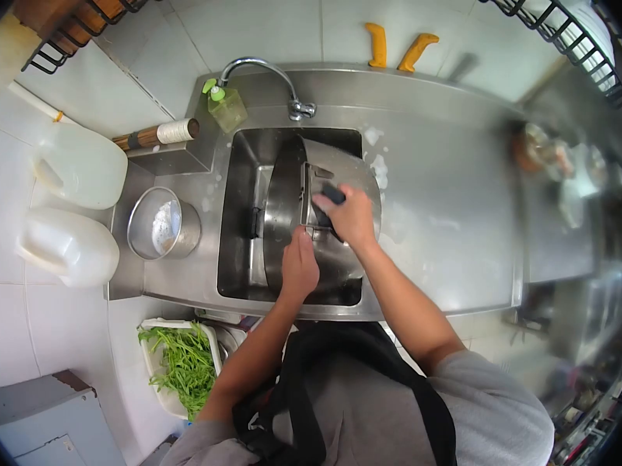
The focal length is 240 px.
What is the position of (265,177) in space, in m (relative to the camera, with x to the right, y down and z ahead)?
(-0.176, -0.214, 0.899)

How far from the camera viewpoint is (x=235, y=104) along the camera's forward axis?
1.820ft

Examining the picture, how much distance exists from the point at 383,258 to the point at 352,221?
7.3 centimetres

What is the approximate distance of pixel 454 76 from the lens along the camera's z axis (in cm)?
46.6

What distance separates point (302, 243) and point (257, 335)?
171mm

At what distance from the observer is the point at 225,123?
0.602 metres

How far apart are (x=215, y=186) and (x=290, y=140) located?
0.247 meters

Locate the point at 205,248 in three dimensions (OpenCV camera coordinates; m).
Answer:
(-0.270, 0.041, 0.575)

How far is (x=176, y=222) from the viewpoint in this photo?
0.483 m

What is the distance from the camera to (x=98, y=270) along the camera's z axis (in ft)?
1.125

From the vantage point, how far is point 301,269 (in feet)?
1.253

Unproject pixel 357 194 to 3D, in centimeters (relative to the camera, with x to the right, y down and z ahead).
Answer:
(7.5, -6.1, 37.6)

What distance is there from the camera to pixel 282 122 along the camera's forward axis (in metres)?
0.628

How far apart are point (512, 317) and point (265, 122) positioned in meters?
1.819

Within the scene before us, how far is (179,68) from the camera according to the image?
1.358 ft

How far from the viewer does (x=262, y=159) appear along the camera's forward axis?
0.864 metres
